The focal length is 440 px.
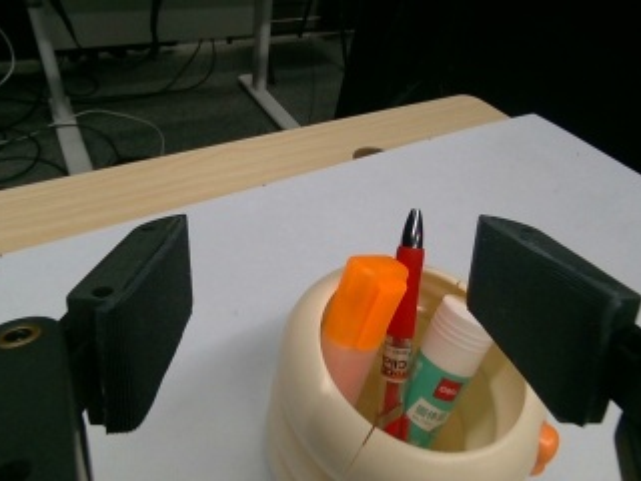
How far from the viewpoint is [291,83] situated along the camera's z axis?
1937mm

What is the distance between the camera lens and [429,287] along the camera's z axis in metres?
0.199

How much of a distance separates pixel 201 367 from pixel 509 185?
337 mm

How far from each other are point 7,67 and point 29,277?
1705 mm

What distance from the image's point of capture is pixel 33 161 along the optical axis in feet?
4.330

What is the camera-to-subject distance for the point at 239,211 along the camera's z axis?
1.129 feet

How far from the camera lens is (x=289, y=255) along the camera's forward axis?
12.54 inches

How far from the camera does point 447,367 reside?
7.16 inches

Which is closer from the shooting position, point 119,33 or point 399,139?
point 399,139

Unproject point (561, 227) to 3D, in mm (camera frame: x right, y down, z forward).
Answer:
(215, -12, 395)

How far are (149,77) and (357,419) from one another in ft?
6.447

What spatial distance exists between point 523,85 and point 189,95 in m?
1.298

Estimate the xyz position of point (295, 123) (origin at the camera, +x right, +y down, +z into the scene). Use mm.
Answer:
(-98, -452, 1677)

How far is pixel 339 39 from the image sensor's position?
2.389 m

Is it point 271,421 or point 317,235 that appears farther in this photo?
point 317,235

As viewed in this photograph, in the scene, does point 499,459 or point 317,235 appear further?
point 317,235

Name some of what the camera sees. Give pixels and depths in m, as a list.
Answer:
- green label (445, 365): 0.182 m
- red pen (407, 305): 0.179 m
- orange-capped marker (365, 301): 0.167 m

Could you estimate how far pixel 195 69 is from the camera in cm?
191.1
